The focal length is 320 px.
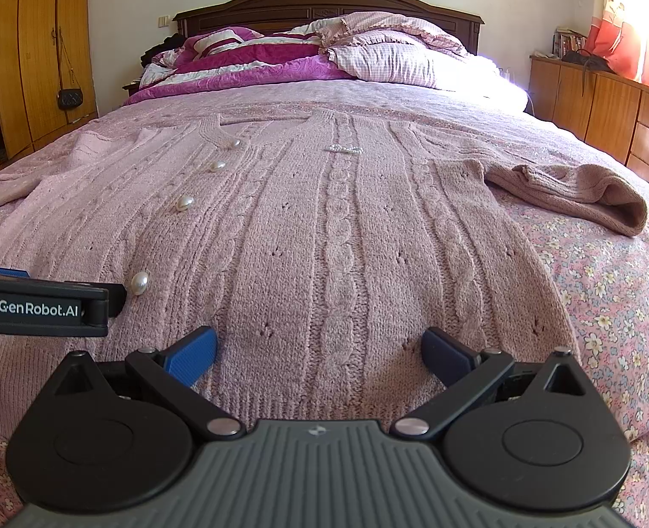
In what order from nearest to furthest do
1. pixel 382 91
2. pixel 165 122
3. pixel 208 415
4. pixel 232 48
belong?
pixel 208 415 → pixel 165 122 → pixel 382 91 → pixel 232 48

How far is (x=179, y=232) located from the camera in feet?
0.618

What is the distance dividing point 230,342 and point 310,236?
0.081 meters

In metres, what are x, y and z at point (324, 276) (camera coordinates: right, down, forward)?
(0.000, 0.006, 0.166)

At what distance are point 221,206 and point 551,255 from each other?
0.227 metres

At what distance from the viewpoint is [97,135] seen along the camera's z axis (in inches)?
14.73

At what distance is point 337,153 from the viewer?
0.302 metres

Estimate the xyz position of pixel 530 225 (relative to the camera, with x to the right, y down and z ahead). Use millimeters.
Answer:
(151, -27, 198)

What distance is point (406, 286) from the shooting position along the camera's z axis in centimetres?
16.2

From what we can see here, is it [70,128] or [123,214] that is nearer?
[123,214]

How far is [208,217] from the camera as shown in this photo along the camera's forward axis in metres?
0.203

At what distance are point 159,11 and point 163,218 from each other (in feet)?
8.351

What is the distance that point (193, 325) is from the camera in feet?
0.472

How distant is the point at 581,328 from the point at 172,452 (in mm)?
177

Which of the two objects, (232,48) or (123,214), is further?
(232,48)

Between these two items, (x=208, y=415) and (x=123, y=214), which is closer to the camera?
(x=208, y=415)

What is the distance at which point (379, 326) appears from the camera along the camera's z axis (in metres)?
0.147

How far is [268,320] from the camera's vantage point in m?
0.148

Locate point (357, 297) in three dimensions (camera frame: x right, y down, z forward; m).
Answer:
(0.016, 0.017, 0.158)

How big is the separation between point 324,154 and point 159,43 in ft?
7.986

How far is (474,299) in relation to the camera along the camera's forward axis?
0.498ft

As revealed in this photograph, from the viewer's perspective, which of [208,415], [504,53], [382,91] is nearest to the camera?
[208,415]

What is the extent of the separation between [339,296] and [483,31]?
8.032 ft
